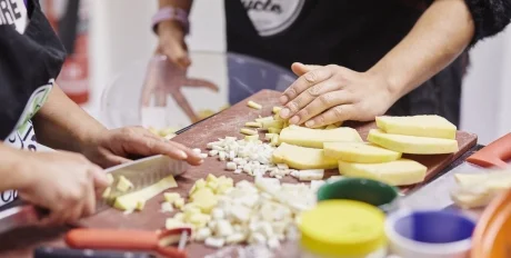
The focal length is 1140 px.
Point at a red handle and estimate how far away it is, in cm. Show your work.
Position in the image: (111, 239)
Edge pixels: (66, 238), (157, 240)
Size in the image = sqrt((157 - 66)^2 + (240 - 238)^2) = 91 px
Real size: about 10.5 cm
Distance = focal length * real size / size in the image = 1140 * 10.5 / 91 = 131.5 cm
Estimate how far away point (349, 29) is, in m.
2.064
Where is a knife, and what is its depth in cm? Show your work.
Position in the image: (142, 175)
Edge pixels: (98, 202), (182, 160)
Size in the image = sqrt((182 - 98)^2 + (202 - 160)^2) = 94 px
Real size: about 12.5 cm
Distance = focal length * real size / size in the image = 1140 * 12.5 / 94 = 151.6 cm
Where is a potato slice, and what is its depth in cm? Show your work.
Position in the image: (412, 144)
Edge pixels: (368, 138), (457, 149)
Size in the image = sqrt((457 - 368)^2 + (149 - 138)^2) = 90 px
Real size: about 12.3 cm
Distance = focal length * real size / size in the image = 1140 * 12.3 / 90 = 155.8 cm
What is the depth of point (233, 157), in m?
1.608
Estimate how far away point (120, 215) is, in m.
1.449
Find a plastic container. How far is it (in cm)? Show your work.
Position in the image: (199, 99)
Edge pixels: (101, 103), (290, 70)
Size in the image = sqrt((290 - 101)^2 + (103 - 70)^2) = 192 px
Real size: about 35.4 cm
Distance = focal length * real size / size in the image = 1140 * 35.4 / 192 = 210.2 cm
